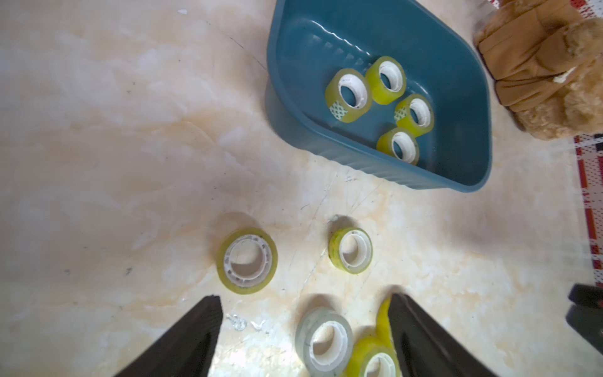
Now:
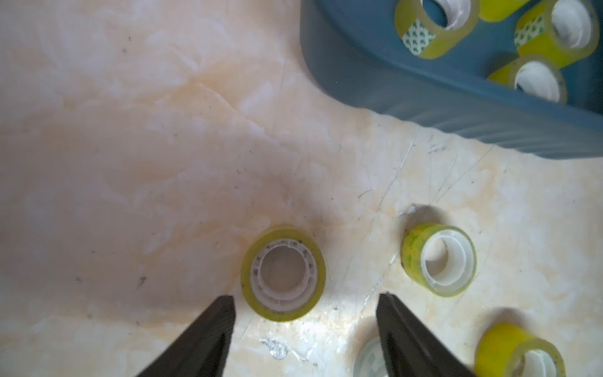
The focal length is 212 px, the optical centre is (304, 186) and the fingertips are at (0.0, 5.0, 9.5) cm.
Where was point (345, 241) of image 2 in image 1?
[291, 240]
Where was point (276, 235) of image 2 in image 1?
[243, 233]
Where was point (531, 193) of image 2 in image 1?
[407, 209]
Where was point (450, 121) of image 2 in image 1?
[357, 162]
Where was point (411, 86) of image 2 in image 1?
[329, 144]
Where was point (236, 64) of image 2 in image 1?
[217, 111]
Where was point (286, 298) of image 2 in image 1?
[249, 278]
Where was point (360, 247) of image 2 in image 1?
[301, 243]
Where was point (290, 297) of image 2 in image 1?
[252, 278]
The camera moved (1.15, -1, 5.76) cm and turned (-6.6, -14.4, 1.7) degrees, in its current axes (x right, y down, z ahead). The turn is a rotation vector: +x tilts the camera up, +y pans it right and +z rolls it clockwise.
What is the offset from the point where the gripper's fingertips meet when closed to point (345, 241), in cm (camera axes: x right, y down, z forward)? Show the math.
Same point in image 1: (291, 240)
Lens distortion: small
With the camera's turn undone = (291, 240) rotated by (6.6, 14.4, -1.7) degrees = (346, 215)
Parallax in y = 215 - 241 = -26 px
Pixels from centre = 215 - 186 = 29 px
Depth = (focal length × move down - pixels from centre × move ahead) / parallax = (212 × (-1) - 29 × 5.76) / (-26) = (-212 - 167.04) / (-26) = -379.04 / (-26) = 14.6 cm
Right of the camera ≈ 2.8 cm
Down from the camera ≈ 3.6 cm
Offset = (right, down, depth) - fingertips = (2.8, 3.6, 14.6) - (0.0, 5.0, 9.5) = (2.8, -1.4, 5.1) cm
Is that point where the fingertips would close? no
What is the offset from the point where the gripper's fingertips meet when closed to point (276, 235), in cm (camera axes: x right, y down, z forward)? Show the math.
Same point in image 1: (243, 233)
Lens distortion: small
With the camera's turn undone = (243, 233) rotated by (6.6, 14.4, -1.7) degrees = (299, 207)
Parallax in y = 207 - 235 = -28 px
Pixels from centre = 207 - 186 = 21 px
Depth = (focal length × move down - pixels from centre × move ahead) / parallax = (212 × (-1) - 21 × 5.76) / (-28) = (-212 - 120.96) / (-28) = -332.96 / (-28) = 11.9 cm
Right of the camera ≈ -1.6 cm
Down from the camera ≈ 2.6 cm
Offset = (right, down, depth) - fingertips = (-1.6, 2.6, 11.9) - (0.0, 5.0, 9.5) = (-1.6, -2.4, 2.4) cm
Is that point where the fingertips would close? no
